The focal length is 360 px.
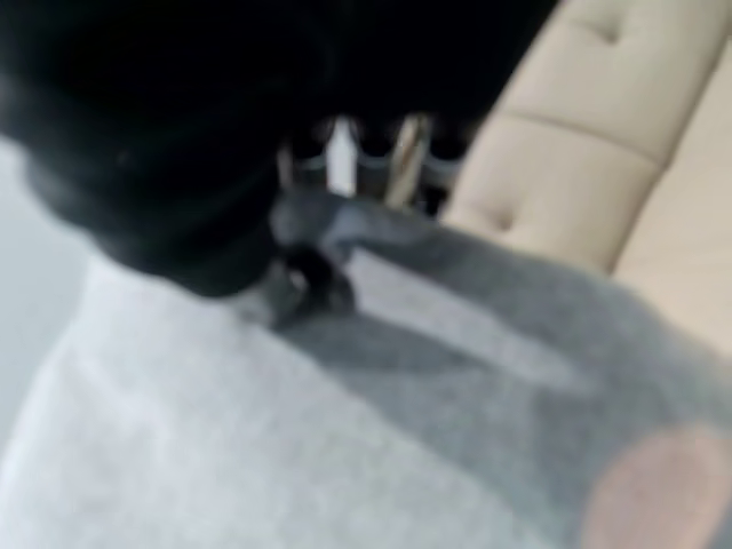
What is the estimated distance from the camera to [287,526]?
85 mm

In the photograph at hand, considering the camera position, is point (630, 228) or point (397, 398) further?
point (630, 228)

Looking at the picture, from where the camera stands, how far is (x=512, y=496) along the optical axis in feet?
0.29

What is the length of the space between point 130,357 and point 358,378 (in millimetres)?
66

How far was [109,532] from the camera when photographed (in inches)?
3.63

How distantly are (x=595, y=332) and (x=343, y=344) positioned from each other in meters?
0.07

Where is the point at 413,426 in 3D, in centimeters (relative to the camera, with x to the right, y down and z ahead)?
(1.6, 3.3, 9.0)

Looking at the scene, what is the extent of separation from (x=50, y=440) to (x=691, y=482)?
0.17 m

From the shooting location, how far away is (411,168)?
12.1cm

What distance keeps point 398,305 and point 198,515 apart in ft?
0.24

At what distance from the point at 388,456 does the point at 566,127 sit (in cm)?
60.9

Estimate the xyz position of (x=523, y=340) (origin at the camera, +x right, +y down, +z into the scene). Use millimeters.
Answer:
(49, 14, 102)

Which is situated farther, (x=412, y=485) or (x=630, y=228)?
(x=630, y=228)

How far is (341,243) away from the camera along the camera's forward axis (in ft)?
0.34

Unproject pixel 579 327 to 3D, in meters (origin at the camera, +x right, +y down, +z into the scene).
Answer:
(0.065, 0.010, 0.103)

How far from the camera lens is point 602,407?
0.10 metres

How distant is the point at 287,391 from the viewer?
0.09 m

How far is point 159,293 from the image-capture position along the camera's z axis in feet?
0.35

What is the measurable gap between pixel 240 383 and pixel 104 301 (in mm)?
53

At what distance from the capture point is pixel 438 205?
0.12m
